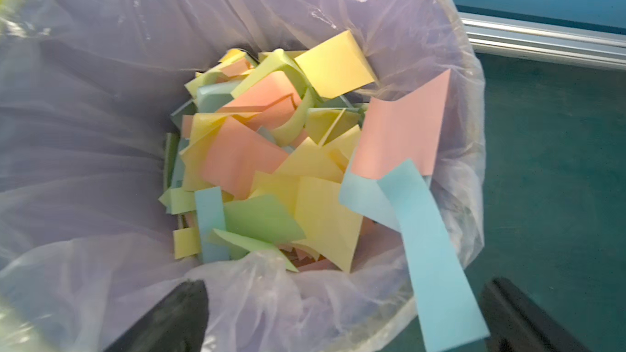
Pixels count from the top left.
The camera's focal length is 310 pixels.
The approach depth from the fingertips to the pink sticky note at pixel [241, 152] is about 156mm.
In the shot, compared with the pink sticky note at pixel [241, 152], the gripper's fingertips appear lower.
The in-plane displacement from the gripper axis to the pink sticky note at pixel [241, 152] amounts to 80mm to the left and 40mm down.
